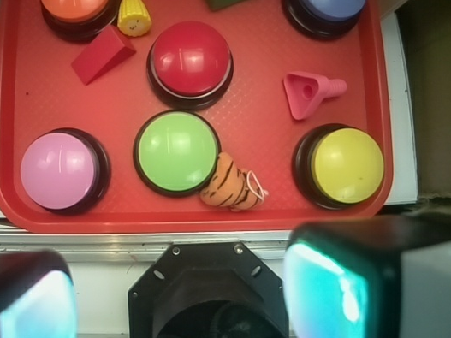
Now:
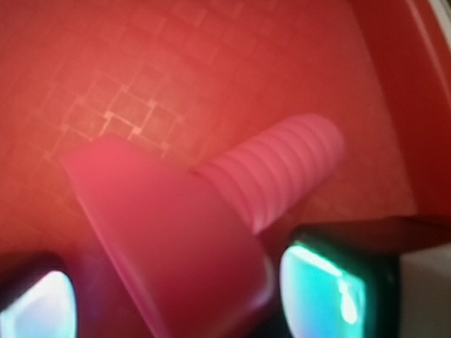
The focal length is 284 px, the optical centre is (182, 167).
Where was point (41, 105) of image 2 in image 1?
[277, 63]
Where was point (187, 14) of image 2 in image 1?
[316, 49]
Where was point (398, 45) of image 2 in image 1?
[371, 69]
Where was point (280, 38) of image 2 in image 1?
[339, 61]
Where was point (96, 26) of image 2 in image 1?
[293, 47]
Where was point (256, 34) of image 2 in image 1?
[333, 58]
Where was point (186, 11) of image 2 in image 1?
[316, 48]
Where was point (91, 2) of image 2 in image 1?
[293, 40]
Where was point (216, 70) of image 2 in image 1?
[320, 65]
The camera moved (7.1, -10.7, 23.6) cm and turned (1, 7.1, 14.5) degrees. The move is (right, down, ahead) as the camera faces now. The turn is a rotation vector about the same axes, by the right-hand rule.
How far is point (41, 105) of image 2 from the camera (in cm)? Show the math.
In image 1: (277, 63)
Lens distortion: small
Corrected for the turn = (277, 63) rotated by (-1, -7.1, -14.5) degrees = (212, 56)
Parallax in x = 212 - 41 = 171 px
Pixels from centre = 212 - 182 = 30 px
Depth = (focal length · move right - pixels from centre · move ahead) / parallax = (284 · 7.1 - 30 · 23.6) / 171 = (2016.4 - 708) / 171 = 1308.4 / 171 = 7.7 cm
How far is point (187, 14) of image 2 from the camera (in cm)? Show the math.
In image 1: (316, 49)
Lens distortion: too large to triangulate
Depth by eye ≈ 7.9 cm
